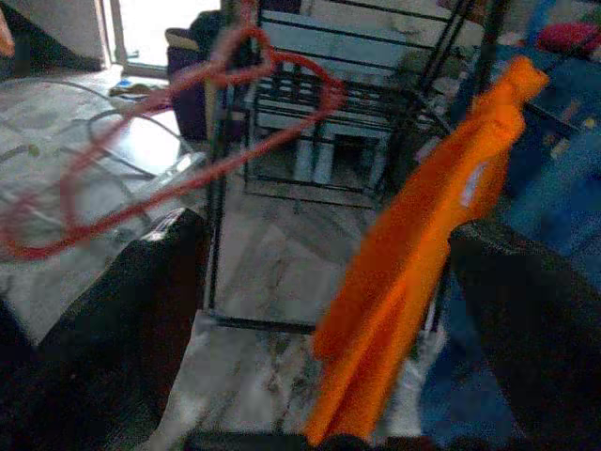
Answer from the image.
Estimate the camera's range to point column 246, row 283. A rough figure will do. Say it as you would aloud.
Forty-one inches.
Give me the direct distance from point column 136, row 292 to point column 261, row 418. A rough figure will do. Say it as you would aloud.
Thirty-one inches.
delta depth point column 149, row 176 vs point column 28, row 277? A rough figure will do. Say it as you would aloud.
Seventeen inches.
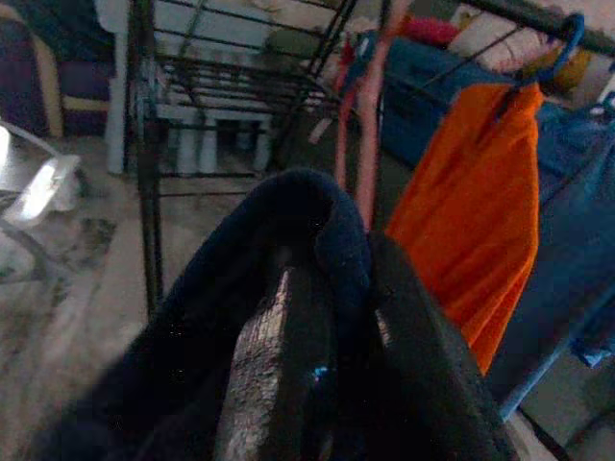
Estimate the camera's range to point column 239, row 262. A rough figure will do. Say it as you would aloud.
Four inches.
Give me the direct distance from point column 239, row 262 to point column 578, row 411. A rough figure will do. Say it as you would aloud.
Forty-one inches.
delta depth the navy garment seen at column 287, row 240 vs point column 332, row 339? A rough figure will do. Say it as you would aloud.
One inch.
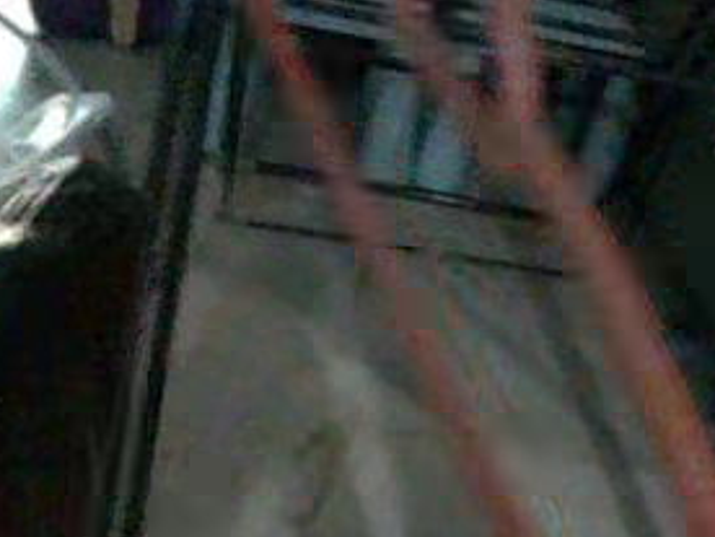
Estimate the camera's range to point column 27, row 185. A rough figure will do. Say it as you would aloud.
Three inches.
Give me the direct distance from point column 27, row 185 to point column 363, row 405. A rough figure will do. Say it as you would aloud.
Forty-one inches.
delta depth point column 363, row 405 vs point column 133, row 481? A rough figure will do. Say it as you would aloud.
Thirteen inches.
